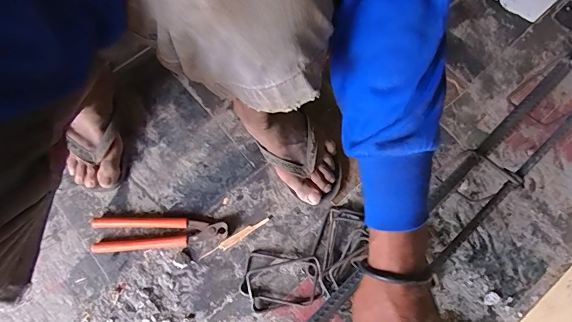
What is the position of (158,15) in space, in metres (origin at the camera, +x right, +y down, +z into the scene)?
(-0.077, -0.088, 0.231)

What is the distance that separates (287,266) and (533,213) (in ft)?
1.409

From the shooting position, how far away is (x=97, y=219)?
2.118ft

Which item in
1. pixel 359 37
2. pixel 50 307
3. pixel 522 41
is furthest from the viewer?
pixel 522 41

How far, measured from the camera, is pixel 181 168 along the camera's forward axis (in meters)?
0.669

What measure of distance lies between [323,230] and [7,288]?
0.438 m

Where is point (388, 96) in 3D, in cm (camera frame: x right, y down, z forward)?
(7.6, -4.8, 28.0)

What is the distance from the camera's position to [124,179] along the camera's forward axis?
668mm

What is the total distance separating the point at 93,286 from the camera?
62.6cm

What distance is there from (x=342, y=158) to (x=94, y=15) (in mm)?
465

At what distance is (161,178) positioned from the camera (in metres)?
0.665

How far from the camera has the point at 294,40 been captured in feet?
0.772

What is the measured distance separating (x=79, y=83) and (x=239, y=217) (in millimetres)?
356

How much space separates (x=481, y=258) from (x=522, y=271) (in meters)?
0.069

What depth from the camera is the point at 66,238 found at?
0.649 meters

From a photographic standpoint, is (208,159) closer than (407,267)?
No

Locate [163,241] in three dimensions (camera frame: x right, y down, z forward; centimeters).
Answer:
(-20.4, 13.4, 63.3)

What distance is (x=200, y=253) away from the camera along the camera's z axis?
635 mm

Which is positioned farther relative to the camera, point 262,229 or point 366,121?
point 262,229

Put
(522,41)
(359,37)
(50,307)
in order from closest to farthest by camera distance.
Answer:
(359,37)
(50,307)
(522,41)

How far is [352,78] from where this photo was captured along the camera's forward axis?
299mm

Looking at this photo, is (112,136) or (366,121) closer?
(366,121)

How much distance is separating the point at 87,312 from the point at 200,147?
32.2 centimetres
